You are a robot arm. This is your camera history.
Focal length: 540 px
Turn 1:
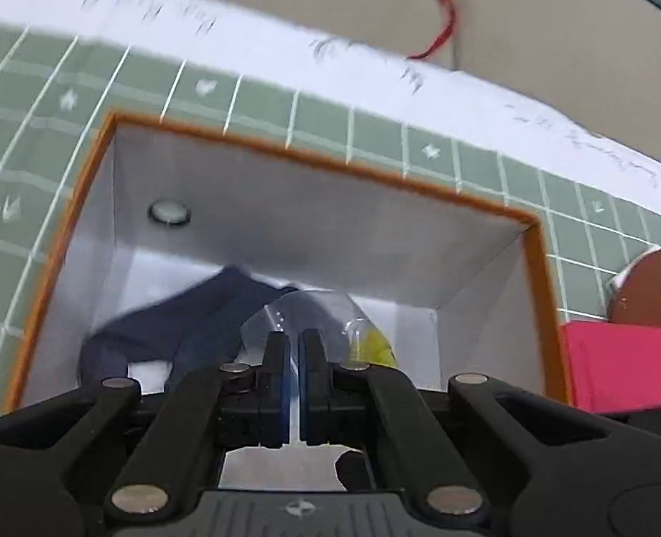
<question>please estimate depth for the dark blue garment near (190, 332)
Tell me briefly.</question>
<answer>It's 26.7 centimeters away.</answer>
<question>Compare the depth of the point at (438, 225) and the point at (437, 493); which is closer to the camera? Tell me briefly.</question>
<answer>The point at (437, 493), it seems.</answer>
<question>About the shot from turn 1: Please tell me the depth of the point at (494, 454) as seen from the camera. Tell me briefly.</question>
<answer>Its depth is about 7.9 centimeters.</answer>
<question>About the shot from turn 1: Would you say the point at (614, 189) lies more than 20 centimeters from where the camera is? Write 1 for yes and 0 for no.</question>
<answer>1</answer>
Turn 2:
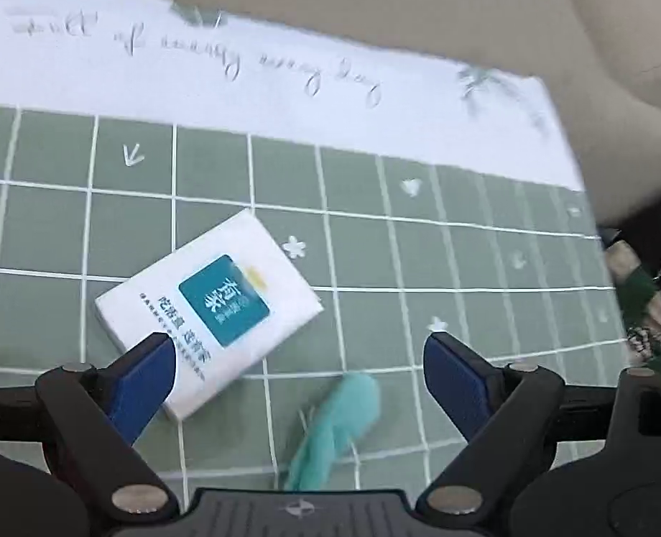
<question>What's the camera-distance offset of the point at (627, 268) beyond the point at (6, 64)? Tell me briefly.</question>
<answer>by 52.5 centimeters</answer>
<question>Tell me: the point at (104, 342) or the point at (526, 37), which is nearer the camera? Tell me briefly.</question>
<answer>Going with the point at (104, 342).</answer>
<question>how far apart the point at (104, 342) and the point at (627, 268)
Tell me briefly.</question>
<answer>It's about 80.0 centimeters.</answer>
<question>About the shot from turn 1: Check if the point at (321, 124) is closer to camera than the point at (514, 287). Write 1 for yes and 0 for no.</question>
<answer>0</answer>
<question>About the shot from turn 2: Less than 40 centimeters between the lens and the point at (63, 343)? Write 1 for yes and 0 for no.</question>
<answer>1</answer>
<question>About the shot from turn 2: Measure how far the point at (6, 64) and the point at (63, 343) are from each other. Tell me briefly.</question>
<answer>roughly 16.8 centimeters</answer>
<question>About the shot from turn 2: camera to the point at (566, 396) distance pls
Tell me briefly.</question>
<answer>9.8 centimeters from the camera.</answer>
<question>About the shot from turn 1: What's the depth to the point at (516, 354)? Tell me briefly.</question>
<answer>It's about 25.0 centimeters away.</answer>
